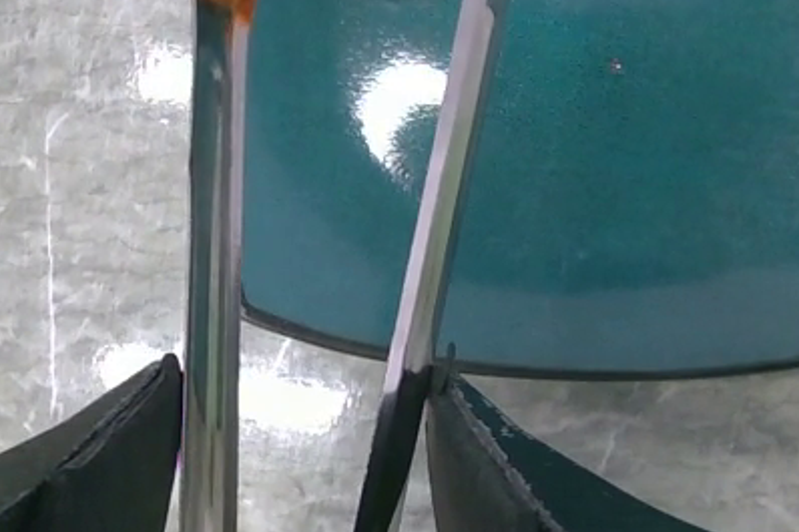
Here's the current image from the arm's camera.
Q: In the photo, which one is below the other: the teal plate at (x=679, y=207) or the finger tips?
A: the finger tips
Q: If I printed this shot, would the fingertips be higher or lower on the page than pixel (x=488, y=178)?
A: lower
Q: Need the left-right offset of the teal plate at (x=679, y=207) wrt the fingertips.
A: right: 9.9 cm
